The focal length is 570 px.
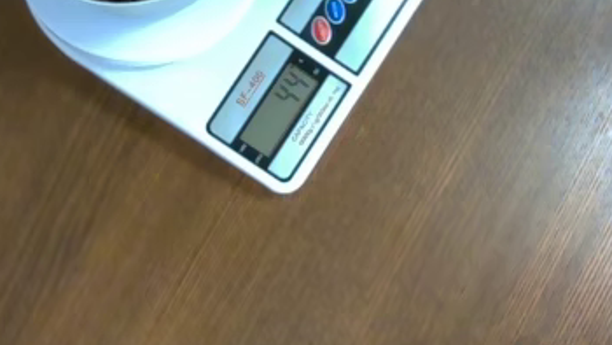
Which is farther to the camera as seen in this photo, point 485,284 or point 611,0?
point 611,0

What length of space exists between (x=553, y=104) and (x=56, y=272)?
0.308 m

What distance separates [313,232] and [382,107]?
8.4cm

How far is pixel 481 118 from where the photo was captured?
34.4 cm

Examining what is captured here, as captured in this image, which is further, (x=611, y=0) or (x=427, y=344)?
(x=611, y=0)

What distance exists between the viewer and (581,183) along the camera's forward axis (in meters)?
0.342

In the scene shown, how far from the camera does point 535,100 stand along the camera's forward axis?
347 millimetres

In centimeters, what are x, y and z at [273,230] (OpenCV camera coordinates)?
(-1.9, 3.4, 32.9)

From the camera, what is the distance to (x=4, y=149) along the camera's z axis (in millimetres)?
327

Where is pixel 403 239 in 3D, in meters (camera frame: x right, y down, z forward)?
(0.055, 0.038, 0.332)

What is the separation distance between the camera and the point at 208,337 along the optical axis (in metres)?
0.320

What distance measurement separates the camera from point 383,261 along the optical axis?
330 mm

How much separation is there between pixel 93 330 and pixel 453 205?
220 mm

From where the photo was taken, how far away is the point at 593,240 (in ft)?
1.109

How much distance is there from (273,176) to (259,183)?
0.018 metres

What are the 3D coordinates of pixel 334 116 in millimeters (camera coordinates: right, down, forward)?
(15, -31, 324)

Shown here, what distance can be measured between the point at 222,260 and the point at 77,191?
3.76 inches

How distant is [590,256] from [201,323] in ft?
0.739

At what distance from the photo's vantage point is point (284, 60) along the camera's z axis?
0.321 metres

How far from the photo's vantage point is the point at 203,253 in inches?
12.81

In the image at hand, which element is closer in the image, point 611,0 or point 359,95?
point 359,95
